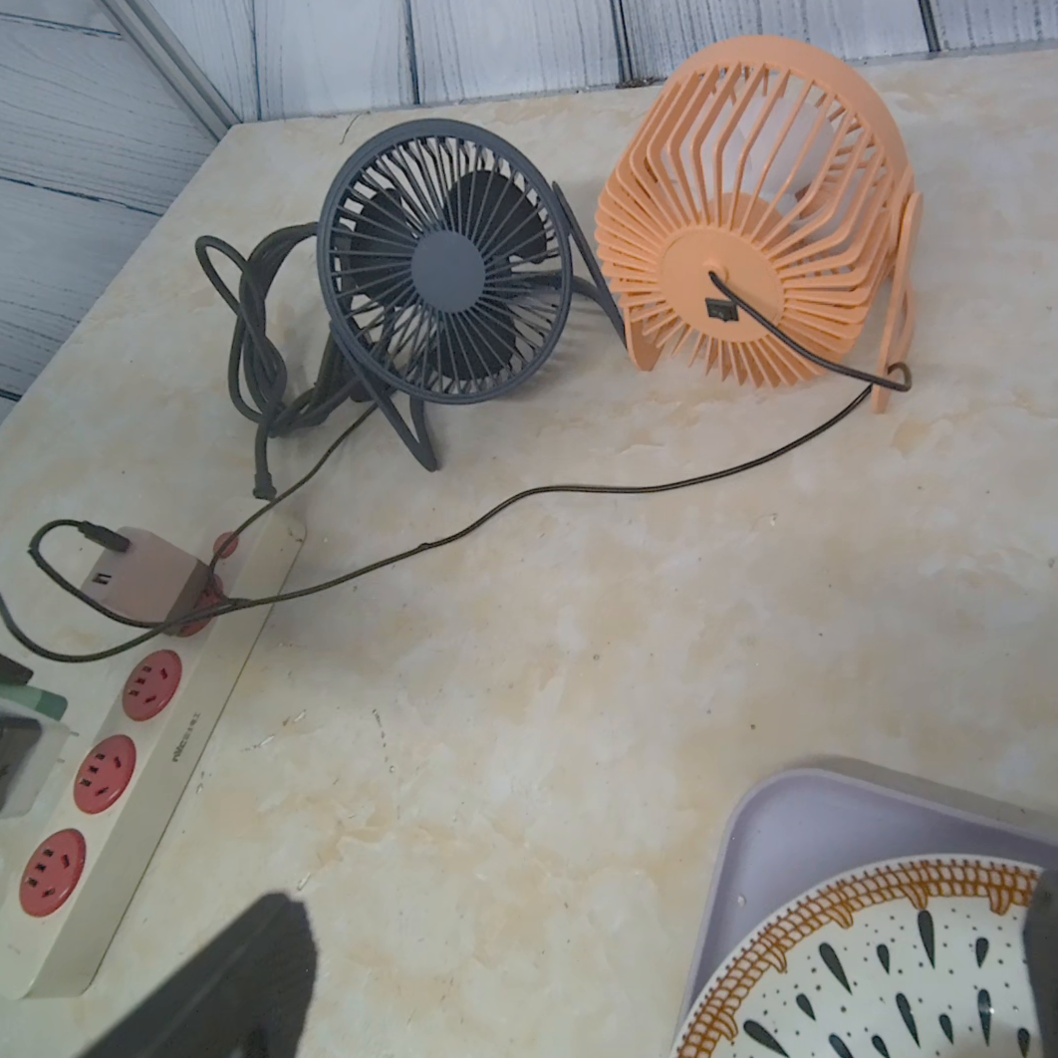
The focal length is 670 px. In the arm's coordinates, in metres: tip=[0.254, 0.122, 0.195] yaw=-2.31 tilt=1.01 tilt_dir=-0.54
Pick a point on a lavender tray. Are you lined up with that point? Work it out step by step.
Lavender tray: at (817, 816)
Where the gripper would land if lowered vertically: (782, 926)
Gap right in the picture ≈ 0.014 m
Gap up in the picture ≈ 0.035 m
Picture right, in the arm's axes = (cos(yaw), sin(yaw)) = (cos(-2.31), sin(-2.31)) = (-0.674, -0.739)
Picture up, in the arm's axes = (-sin(yaw), cos(yaw)) = (0.739, -0.674)
Move = gap right × picture right + gap up × picture up = 0.014 × (-0.674, -0.739) + 0.035 × (0.739, -0.674) = (0.016, -0.034) m
Target = tip + move = (0.254, 0.122) + (0.016, -0.034) = (0.270, 0.088) m
Length of the move = √(0.016² + (-0.034)²) = 0.038 m
Lined up (within 0.02 m)? 0.038 ≥ 0.02, so no
